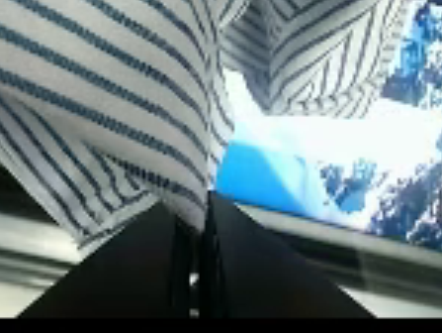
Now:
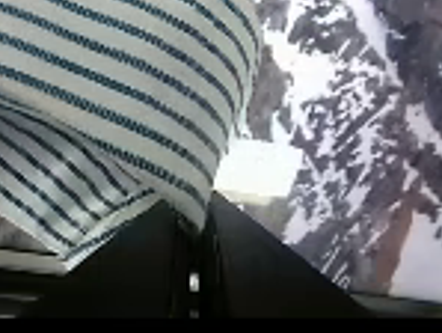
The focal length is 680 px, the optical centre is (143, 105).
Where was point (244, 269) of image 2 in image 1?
on the gripper
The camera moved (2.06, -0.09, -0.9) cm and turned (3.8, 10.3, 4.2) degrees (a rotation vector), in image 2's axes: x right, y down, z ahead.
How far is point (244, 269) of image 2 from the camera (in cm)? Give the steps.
Same point in image 1: it moves with the camera, so can't triangulate
Depth by eye: about 12.7 cm
